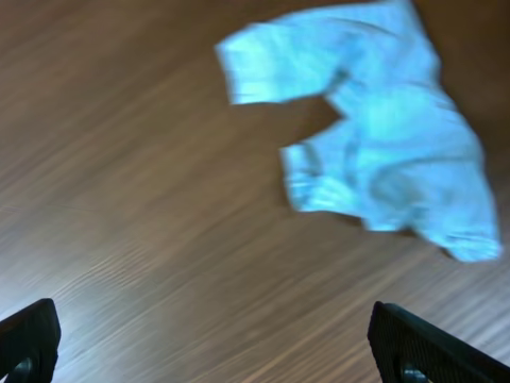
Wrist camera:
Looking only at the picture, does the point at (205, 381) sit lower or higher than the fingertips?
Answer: lower
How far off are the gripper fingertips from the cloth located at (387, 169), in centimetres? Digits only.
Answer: 22.1
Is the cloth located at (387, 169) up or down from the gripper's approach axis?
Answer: down
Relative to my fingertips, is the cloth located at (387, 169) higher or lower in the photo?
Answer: higher
